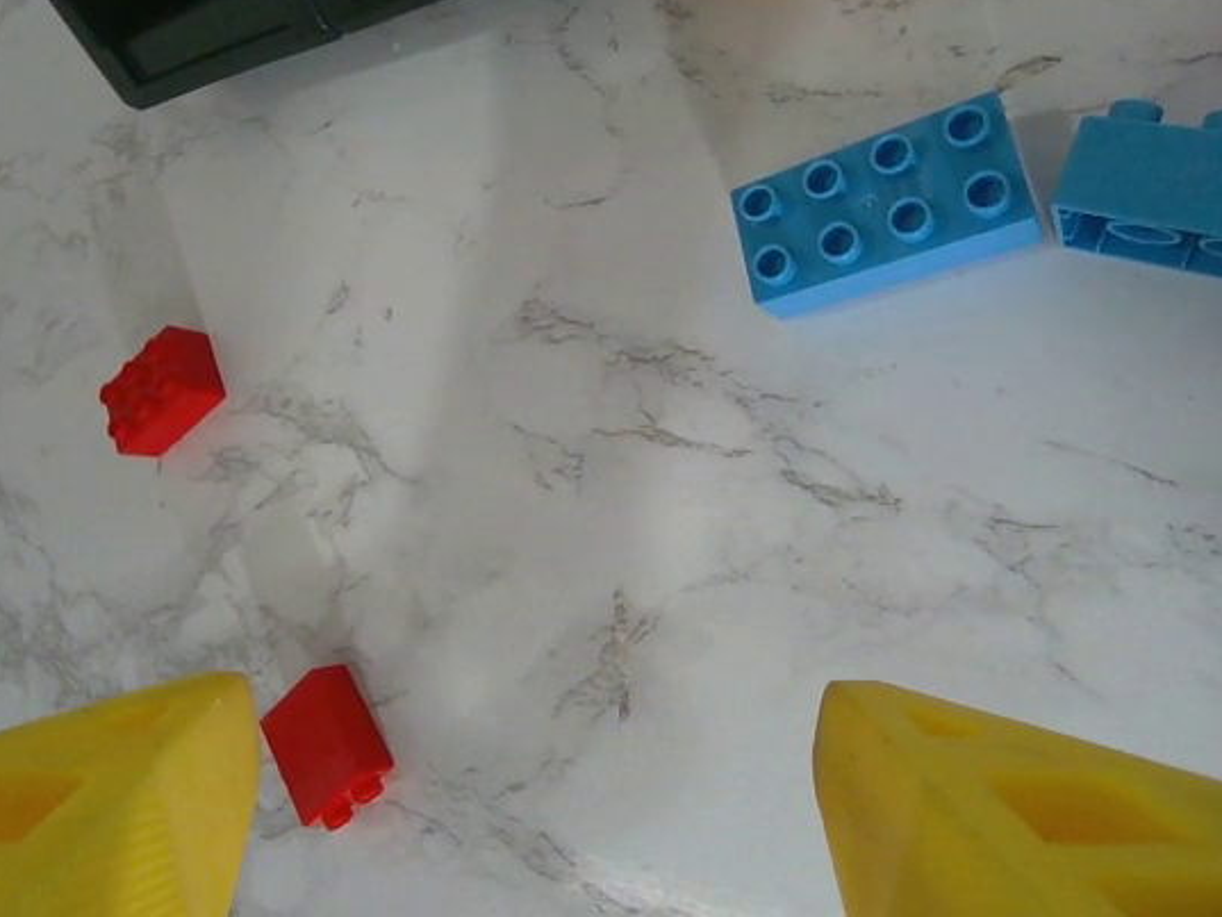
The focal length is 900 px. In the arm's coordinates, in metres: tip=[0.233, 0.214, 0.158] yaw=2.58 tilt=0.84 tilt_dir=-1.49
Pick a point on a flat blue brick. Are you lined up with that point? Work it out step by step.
Flat blue brick: at (886, 208)
Going straight down, the gripper lands at: (882, 638)
Offset right in the image ≈ 0.013 m
Offset up in the image ≈ 0.096 m
Image right, in the arm's axes = (cos(yaw), sin(yaw)) = (cos(2.58), sin(2.58)) = (-0.846, 0.533)
Image up, in the arm's axes = (-sin(yaw), cos(yaw)) = (-0.533, -0.846)
Move = offset right × image right + offset up × image up = 0.013 × (-0.846, 0.533) + 0.096 × (-0.533, -0.846) = (-0.062, -0.074) m
Goal = tip + move = (0.233, 0.214) + (-0.062, -0.074) = (0.171, 0.140) m
Distance to move = √((-0.062)² + (-0.074)²) = 0.097 m
Lined up (within 0.02 m)? 0.097 ≥ 0.02, so no
